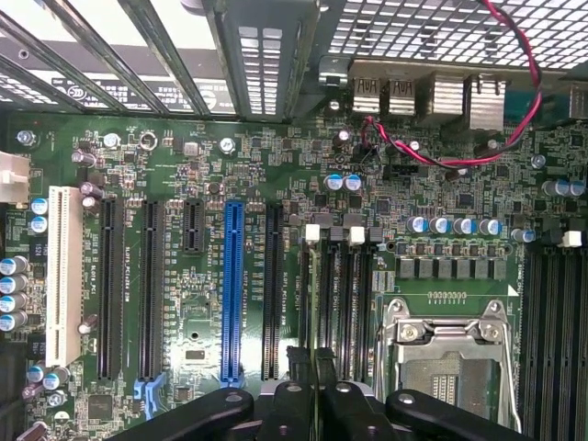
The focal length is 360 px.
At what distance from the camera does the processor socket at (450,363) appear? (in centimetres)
19 centimetres.
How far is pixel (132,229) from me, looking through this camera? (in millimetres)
184 millimetres.
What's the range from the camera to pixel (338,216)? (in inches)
8 inches.
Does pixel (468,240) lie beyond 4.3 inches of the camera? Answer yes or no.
Yes.
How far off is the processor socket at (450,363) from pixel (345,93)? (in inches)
6 inches.
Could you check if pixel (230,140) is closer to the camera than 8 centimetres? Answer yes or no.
No.
